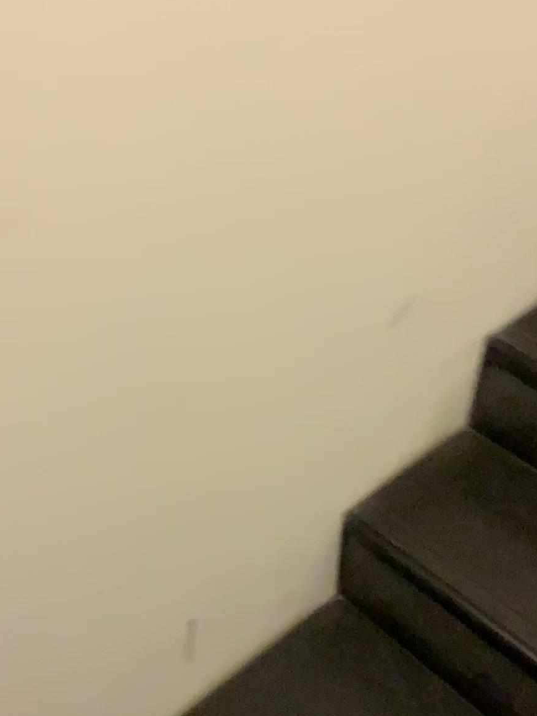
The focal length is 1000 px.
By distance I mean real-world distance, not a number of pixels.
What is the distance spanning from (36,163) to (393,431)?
2.50ft

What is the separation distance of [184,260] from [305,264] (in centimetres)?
18

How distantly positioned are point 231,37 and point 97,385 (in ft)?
1.03

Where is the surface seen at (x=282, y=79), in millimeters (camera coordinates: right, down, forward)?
(12, -236, 866)

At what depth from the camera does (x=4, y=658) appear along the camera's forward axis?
38.9 inches

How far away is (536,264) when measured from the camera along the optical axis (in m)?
1.44

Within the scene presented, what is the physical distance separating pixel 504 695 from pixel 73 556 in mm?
620

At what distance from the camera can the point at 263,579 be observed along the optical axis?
4.27ft

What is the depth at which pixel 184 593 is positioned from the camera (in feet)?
3.87

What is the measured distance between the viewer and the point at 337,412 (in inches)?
48.3

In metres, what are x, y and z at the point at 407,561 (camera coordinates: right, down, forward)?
(0.19, 0.27, 1.33)

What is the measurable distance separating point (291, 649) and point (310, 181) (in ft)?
2.40

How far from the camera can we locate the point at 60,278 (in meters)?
0.79

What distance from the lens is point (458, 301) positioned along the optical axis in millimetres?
1320

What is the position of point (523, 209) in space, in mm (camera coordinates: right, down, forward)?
(329, -191, 1312)

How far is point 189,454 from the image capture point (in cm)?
105

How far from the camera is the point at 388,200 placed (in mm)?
1079
